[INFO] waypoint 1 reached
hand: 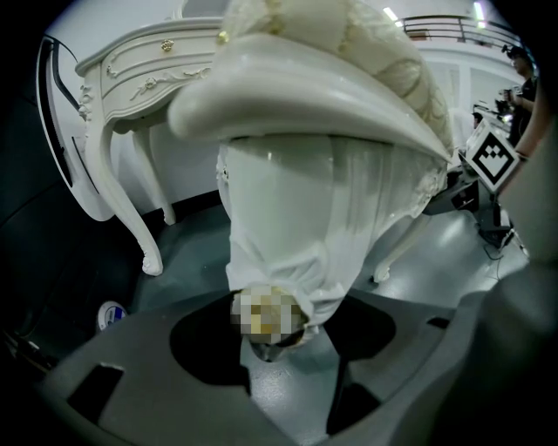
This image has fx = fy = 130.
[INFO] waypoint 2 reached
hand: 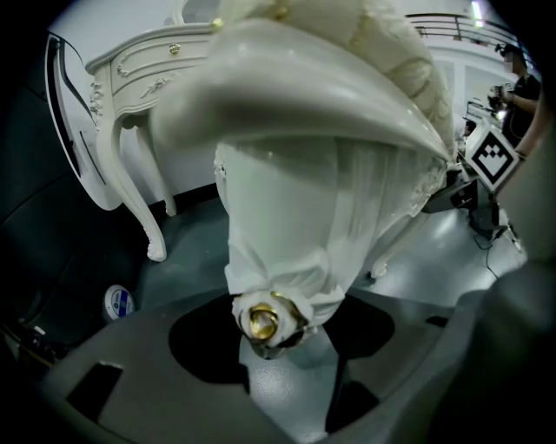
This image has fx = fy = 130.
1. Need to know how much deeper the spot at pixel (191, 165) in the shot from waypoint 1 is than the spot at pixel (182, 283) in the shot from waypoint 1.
About 0.100m
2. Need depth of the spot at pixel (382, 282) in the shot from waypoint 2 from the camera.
About 0.339m
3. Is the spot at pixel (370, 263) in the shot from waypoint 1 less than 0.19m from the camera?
Nope
